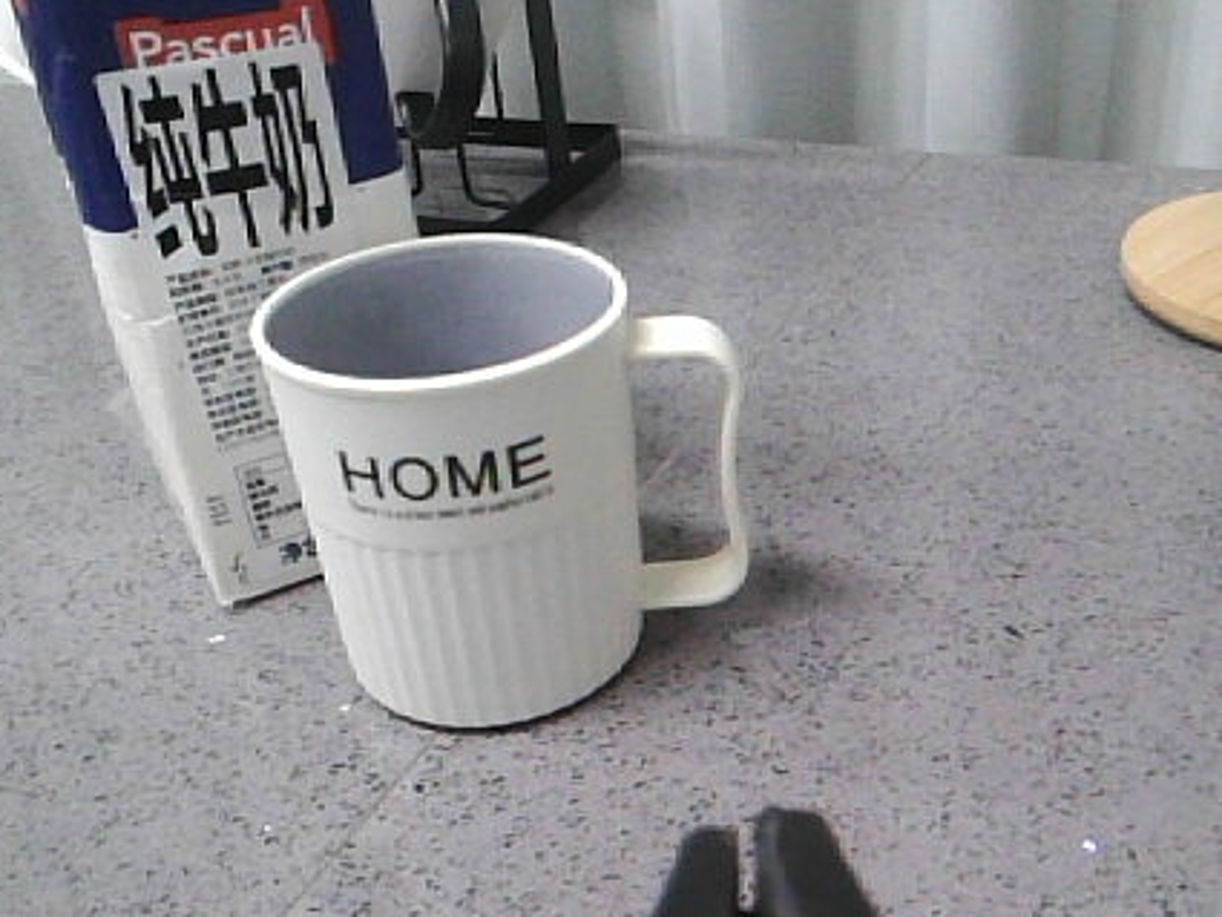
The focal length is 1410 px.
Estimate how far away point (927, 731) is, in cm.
33.5
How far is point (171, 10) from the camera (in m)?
0.316
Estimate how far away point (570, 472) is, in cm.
31.0
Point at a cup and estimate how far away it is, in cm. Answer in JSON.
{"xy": [424, 513], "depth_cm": 30.3}
